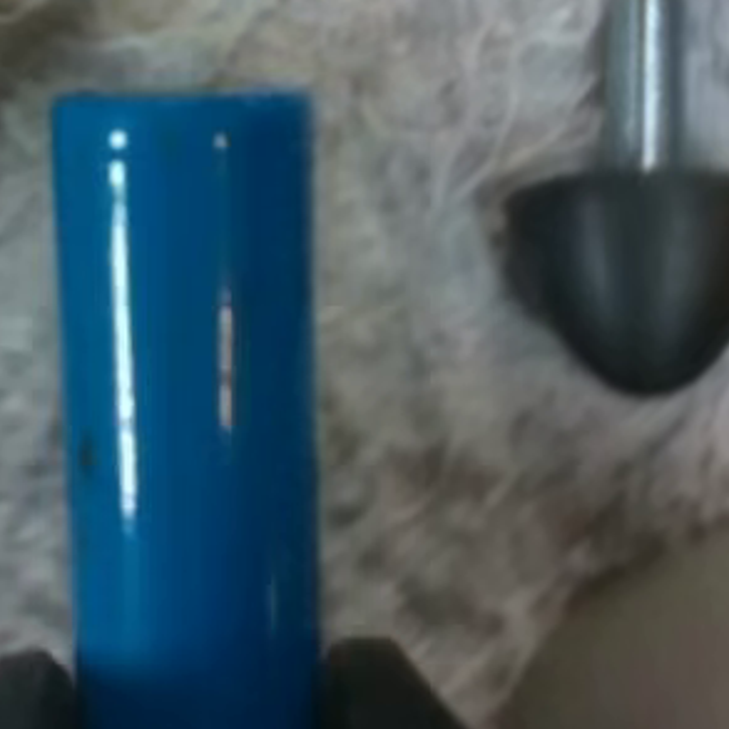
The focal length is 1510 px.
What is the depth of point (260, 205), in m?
0.083
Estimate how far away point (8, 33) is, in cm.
11.0
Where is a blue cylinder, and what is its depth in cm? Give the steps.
Position in the image: (180, 190)
Endpoints: (69, 481), (315, 477)
Size in pixels = √((315 - 69)² + (481 - 477)²) = 246 px
True size ≈ 1.4 cm
Distance from the camera = focal length × true size / size in pixels = 1510 × 1.4 / 246 = 8.6 cm
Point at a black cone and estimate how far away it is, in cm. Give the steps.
Position in the image: (645, 267)
Endpoints: (649, 172), (649, 394)
Size in pixels = 394 - 172 = 222 px
True size ≈ 1.6 cm
Distance from the camera = focal length × true size / size in pixels = 1510 × 1.6 / 222 = 10.9 cm
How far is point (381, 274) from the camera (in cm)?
11.4
